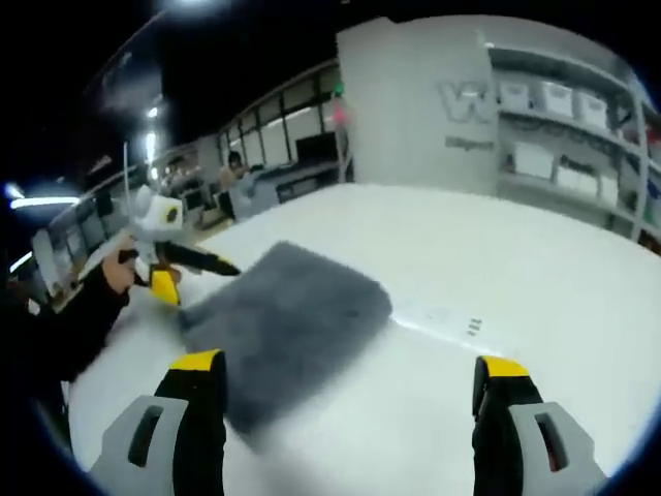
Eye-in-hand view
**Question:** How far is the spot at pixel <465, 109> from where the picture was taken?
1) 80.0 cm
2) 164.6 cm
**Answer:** 2) 164.6 cm

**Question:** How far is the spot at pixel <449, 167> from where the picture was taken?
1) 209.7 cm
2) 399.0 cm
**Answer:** 1) 209.7 cm

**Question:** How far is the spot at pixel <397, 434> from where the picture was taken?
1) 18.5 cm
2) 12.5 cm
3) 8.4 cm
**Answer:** 2) 12.5 cm

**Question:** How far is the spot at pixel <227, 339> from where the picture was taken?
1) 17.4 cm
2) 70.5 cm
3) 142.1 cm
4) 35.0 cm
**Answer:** 1) 17.4 cm

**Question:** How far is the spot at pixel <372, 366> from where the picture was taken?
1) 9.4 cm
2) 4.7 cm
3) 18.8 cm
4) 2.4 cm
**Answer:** 3) 18.8 cm

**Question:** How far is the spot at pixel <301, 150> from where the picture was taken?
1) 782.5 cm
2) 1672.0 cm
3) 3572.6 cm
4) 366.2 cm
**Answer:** 4) 366.2 cm

